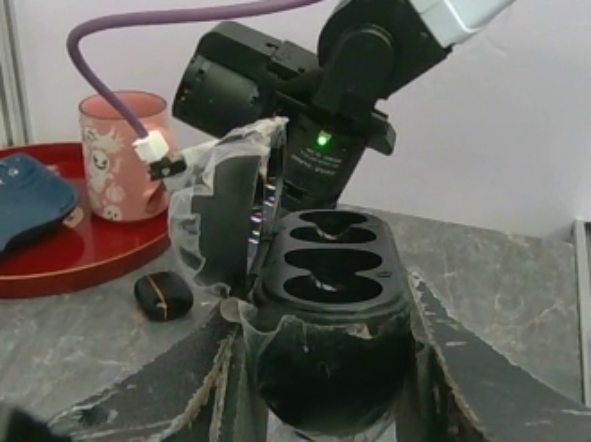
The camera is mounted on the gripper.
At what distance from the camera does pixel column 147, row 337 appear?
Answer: 23.2 inches.
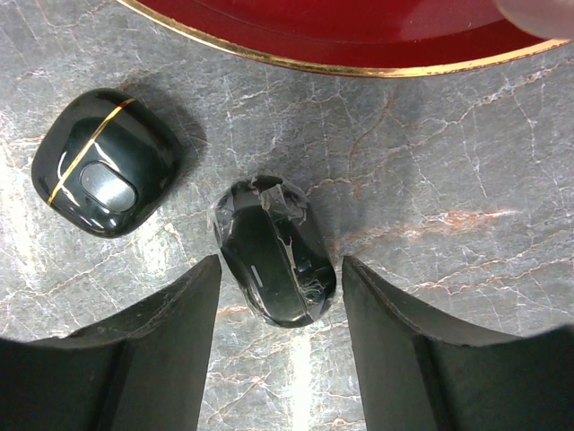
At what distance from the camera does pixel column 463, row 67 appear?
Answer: 4.0 inches.
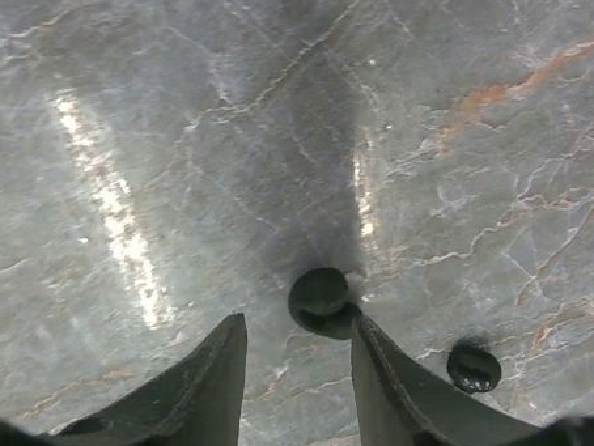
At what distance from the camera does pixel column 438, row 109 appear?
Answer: 5.9 inches.
